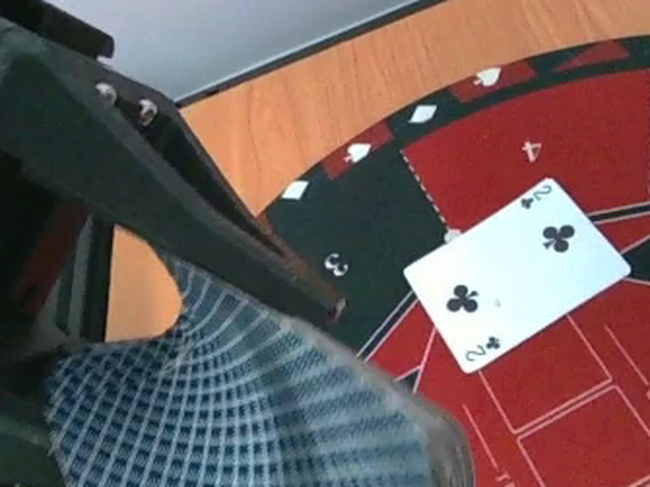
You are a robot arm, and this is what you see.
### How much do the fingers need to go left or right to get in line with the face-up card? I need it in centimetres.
Roughly 9.7 cm right.

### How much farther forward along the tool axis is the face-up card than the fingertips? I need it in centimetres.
Estimated 21.3 cm.

